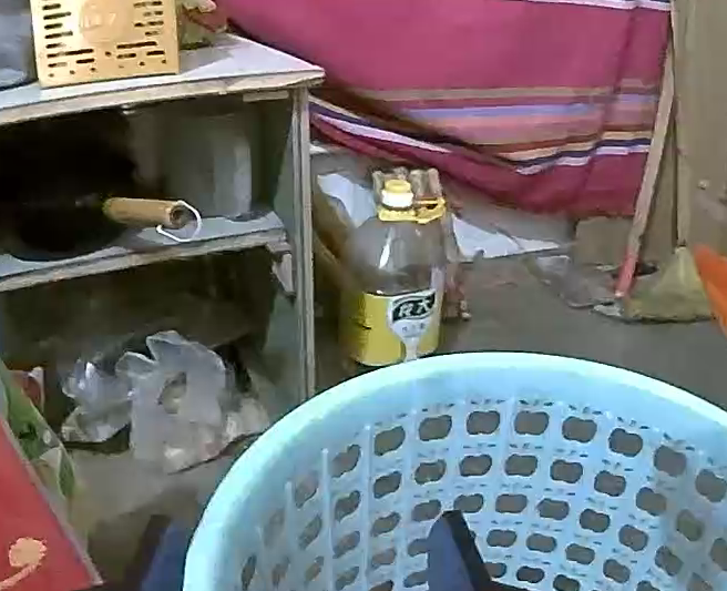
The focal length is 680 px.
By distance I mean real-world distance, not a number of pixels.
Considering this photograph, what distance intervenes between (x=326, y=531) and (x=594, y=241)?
1.416 m

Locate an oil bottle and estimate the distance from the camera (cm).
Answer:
[392, 282], 106.6 cm

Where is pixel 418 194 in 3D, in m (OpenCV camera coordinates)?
(0.087, -0.159, 1.069)

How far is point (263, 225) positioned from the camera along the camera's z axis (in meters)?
0.793

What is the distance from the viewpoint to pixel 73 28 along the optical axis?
61.3cm

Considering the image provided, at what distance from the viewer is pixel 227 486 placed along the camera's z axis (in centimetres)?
21.6

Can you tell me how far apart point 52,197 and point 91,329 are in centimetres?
27.0

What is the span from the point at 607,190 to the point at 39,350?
1226 millimetres

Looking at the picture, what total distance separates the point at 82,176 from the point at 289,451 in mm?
619

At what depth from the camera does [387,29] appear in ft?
3.541

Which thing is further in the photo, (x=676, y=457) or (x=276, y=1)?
(x=276, y=1)

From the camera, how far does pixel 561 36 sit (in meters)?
1.232

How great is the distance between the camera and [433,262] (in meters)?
1.102

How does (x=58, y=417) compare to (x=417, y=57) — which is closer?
(x=58, y=417)

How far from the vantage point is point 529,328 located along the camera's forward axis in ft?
4.366

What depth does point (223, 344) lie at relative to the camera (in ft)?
3.214

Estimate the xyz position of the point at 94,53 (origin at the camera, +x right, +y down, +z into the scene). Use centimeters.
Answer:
(-26.6, -25.2, 63.0)
